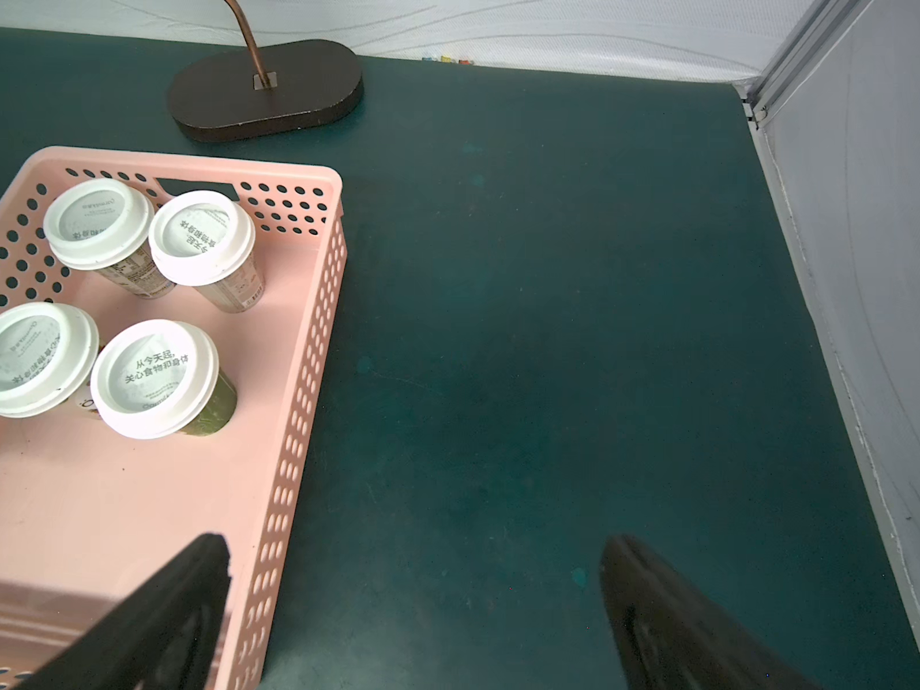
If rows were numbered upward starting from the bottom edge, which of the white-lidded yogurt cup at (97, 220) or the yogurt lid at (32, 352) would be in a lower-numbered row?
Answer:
The yogurt lid
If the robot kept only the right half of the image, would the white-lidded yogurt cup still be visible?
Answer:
No
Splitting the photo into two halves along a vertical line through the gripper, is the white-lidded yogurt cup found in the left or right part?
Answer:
Left
